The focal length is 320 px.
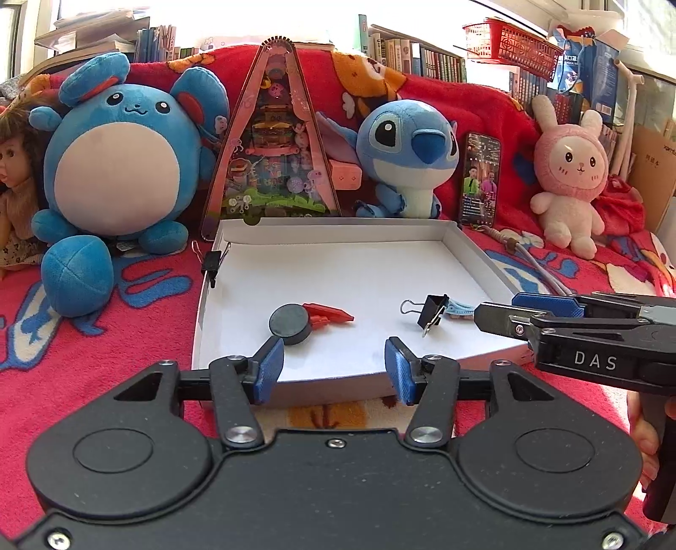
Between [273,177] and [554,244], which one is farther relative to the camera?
[554,244]

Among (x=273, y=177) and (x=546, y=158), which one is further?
(x=546, y=158)

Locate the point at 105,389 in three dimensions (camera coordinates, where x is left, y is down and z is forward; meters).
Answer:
(0.171, 0.091, 0.174)

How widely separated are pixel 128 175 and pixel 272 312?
0.200 metres

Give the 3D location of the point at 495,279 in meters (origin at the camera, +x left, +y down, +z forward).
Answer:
(-0.177, 0.015, 0.319)

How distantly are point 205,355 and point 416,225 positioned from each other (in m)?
0.302

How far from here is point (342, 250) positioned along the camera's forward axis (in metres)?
0.372

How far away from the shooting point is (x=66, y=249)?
0.658ft

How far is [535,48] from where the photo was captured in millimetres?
427

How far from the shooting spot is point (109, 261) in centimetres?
24.2

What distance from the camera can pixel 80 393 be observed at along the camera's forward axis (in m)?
0.162

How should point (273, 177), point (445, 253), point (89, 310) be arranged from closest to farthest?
point (89, 310), point (273, 177), point (445, 253)

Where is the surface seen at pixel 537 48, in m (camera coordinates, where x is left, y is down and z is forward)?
(-0.410, -0.444, 0.427)

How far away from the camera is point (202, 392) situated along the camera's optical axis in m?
0.090

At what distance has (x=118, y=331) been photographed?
0.217m

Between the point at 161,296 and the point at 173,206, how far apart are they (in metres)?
0.108

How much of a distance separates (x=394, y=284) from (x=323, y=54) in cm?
34.0

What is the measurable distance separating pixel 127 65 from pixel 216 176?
0.593ft

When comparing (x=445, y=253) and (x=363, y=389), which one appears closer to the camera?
(x=363, y=389)

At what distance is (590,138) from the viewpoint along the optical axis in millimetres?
406

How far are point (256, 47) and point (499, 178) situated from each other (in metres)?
0.450

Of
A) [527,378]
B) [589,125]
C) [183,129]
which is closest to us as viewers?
[527,378]

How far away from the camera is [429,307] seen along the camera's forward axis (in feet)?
0.872
